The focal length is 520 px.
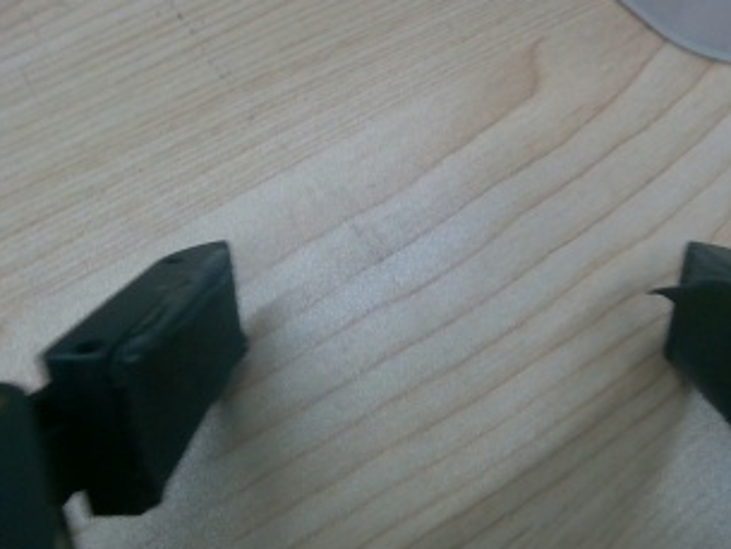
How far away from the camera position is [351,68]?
0.427 feet

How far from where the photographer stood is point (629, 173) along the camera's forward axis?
11.2 cm

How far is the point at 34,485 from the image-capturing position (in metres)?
0.05

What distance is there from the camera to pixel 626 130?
0.12 m

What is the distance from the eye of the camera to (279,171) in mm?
119

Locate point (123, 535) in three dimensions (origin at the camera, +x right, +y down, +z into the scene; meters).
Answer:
(-0.040, 0.044, 0.091)

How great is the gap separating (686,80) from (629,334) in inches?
2.77

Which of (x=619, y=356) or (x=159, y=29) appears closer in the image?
(x=619, y=356)

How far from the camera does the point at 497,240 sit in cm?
10.8

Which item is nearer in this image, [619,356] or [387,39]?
[619,356]

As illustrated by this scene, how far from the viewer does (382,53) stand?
0.13 meters

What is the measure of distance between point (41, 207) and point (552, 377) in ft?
0.37

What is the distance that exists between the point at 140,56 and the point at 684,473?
0.15m

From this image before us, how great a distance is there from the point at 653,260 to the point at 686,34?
6.8 cm

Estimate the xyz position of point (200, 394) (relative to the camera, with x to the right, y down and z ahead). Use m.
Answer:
(-0.024, 0.018, 0.079)

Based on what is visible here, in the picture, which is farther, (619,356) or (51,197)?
(51,197)

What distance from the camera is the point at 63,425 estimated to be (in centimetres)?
6.3

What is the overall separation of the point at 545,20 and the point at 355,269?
8.6 cm

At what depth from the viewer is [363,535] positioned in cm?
8.8

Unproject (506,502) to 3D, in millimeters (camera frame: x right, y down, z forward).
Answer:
(24, 39, 87)

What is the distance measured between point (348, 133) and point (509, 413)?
0.235ft
